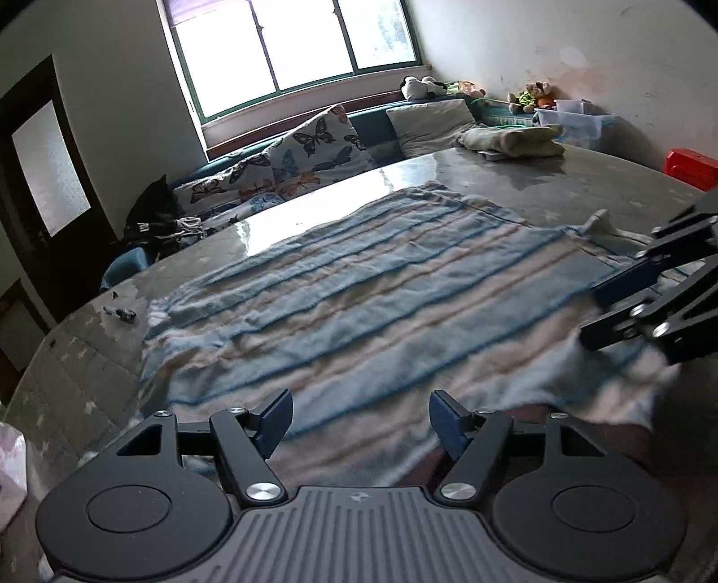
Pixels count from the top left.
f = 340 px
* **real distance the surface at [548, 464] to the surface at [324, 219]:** 44 centimeters
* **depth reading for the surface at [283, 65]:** 218 centimeters
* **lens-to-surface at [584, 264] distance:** 22 centimeters
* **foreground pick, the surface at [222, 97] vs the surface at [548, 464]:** The surface at [548, 464]
